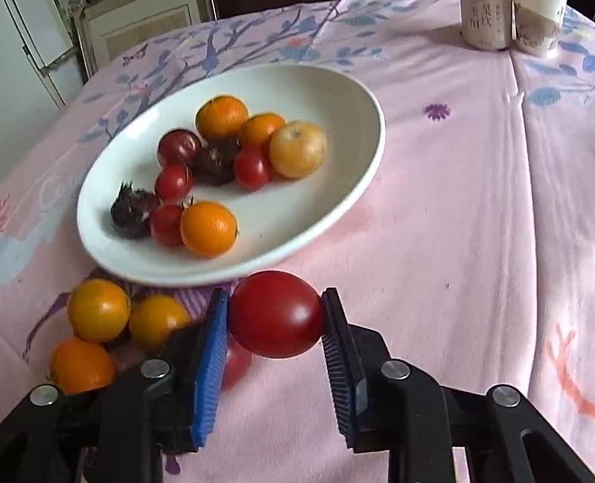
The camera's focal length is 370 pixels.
**Calculate the distance from the paper cup at column 538, row 14 to pixel column 584, row 236. I need it in mm. No need to be exact.**
Around 269 millimeters

**Do you think the paper cup at column 538, row 14 or pixel column 584, row 236 is closer to the camera?**
Pixel column 584, row 236

**Distance of pixel column 198, row 170 from the lens (mm)? No need to be exact.**
Around 283 millimeters

**distance camera the drink can at column 485, row 8
I need it in mm. No need to be exact.**
Around 316 millimeters

**What is the distance between the camera and pixel column 80, row 147 (mm)? No need to be exact.**
Around 411 millimeters

